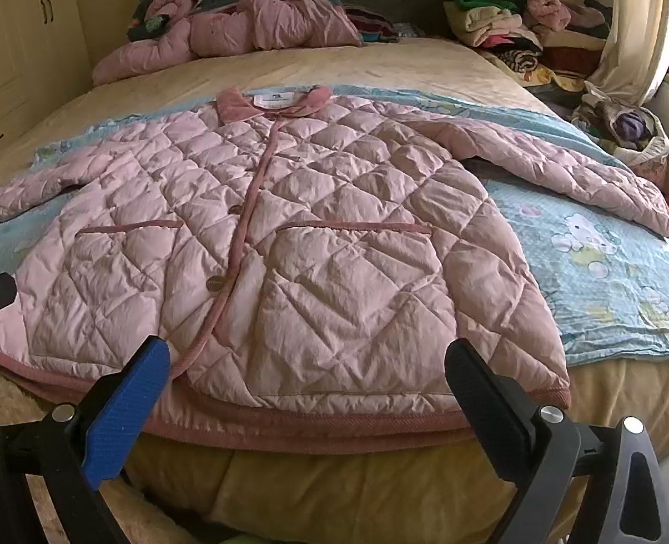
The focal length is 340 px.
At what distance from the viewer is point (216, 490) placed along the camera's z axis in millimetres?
222

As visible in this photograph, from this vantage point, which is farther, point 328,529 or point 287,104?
point 287,104

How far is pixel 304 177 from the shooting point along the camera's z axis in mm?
380

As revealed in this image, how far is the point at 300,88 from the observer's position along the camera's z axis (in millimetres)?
688

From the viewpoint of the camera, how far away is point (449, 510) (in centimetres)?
20.0

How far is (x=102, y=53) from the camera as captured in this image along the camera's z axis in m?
1.89

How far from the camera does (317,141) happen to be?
48.9 cm

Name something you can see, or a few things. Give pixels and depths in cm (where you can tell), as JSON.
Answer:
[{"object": "light blue cartoon-print sheet", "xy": [604, 265]}, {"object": "pink quilted jacket", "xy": [288, 238], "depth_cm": 29.7}]

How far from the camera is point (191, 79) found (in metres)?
1.01

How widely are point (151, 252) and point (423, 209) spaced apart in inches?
10.65

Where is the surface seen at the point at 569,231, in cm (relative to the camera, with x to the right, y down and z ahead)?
(29.1, -4.3, 34.5)

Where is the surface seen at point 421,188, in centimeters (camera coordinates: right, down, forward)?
(9.7, -9.0, 35.9)

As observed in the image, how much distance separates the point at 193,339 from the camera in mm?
238

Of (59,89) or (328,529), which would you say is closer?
(328,529)

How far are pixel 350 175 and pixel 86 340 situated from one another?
1.093 feet

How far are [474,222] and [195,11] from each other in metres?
1.82

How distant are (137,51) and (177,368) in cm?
170.2
